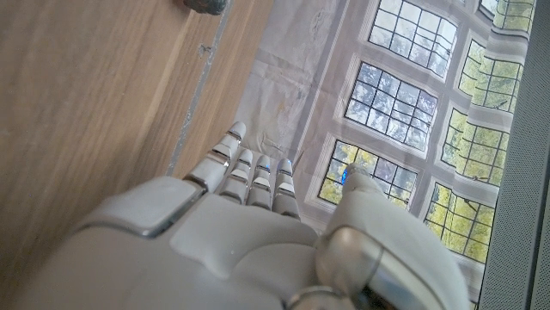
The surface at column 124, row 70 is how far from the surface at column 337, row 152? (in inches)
Close to 19.3 in.

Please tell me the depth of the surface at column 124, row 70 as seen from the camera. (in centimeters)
13.9 cm, roughly.

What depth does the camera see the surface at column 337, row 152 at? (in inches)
21.3 in.

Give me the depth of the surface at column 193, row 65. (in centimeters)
I'd estimate 23.2 cm.

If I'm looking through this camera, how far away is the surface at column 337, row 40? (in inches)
Its depth is about 22.2 in.

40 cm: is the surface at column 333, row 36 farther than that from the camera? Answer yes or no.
yes

